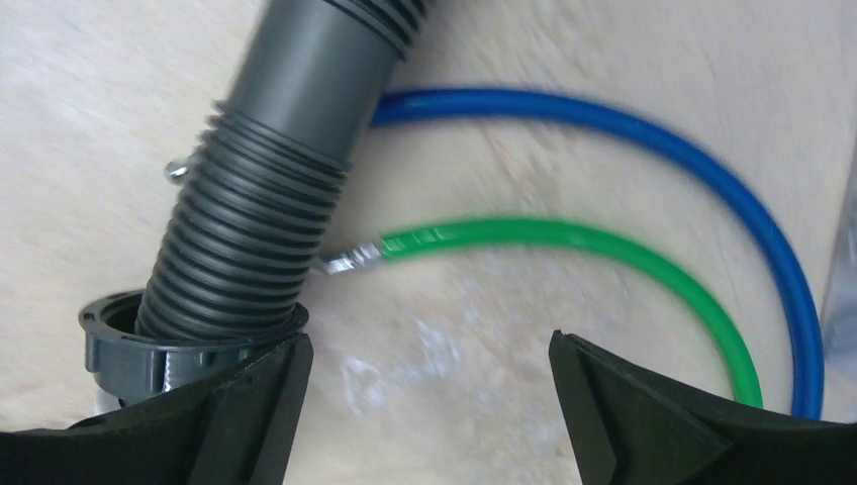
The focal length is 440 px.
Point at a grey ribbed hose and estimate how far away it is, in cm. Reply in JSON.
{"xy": [254, 209], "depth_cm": 12.4}
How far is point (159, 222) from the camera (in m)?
0.17
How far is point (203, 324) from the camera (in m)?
0.13
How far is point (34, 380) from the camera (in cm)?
18.6
